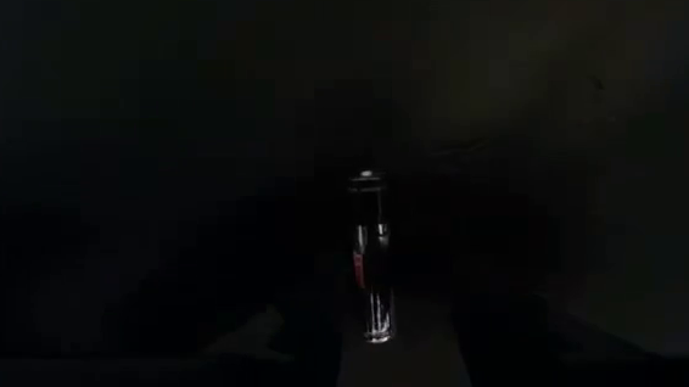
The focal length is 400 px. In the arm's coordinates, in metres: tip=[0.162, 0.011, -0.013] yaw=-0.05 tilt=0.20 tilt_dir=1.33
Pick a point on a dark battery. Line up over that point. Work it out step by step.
Dark battery: at (373, 268)
Going straight down, the gripper lands at: (392, 272)
Offset right in the image ≈ -0.005 m
Offset up in the image ≈ 0.002 m
Image right, in the arm's axes = (cos(yaw), sin(yaw)) = (cos(-0.05), sin(-0.05)) = (0.999, -0.050)
Image up, in the arm's axes = (-sin(yaw), cos(yaw)) = (0.050, 0.999)
Move = offset right × image right + offset up × image up = -0.005 × (0.999, -0.050) + 0.002 × (0.050, 0.999) = (-0.005, 0.002) m
Target = tip + move = (0.162, 0.011) + (-0.005, 0.002) = (0.157, 0.013) m
Distance to move = √((-0.005)² + 0.002²) = 0.005 m
Already lined up (within 0.02 m)? 0.005 < 0.02, so yes
